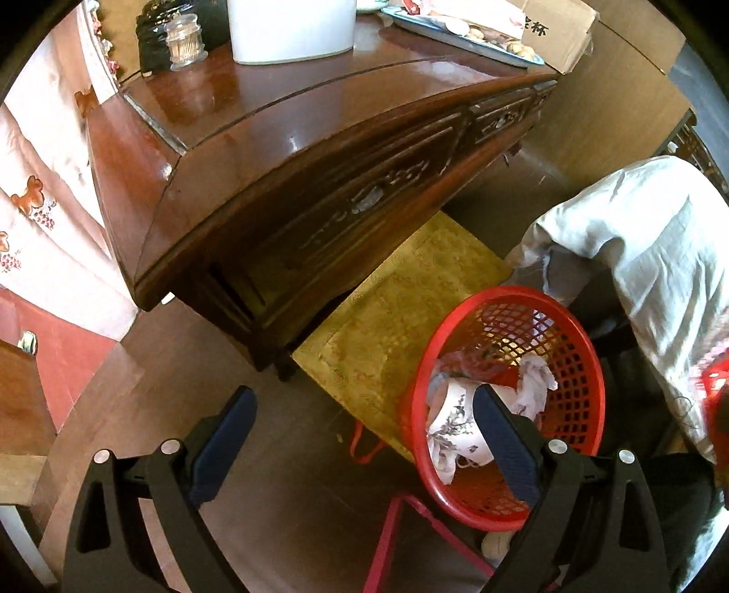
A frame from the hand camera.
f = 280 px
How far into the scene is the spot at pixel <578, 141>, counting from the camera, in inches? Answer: 24.2 in.
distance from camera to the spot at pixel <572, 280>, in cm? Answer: 25.3 cm.
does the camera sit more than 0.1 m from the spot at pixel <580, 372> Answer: Yes.
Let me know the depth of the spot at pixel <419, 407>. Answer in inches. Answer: 7.0 in.
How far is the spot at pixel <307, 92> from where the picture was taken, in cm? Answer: 17.3 cm.
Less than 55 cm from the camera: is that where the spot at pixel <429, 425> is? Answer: Yes.
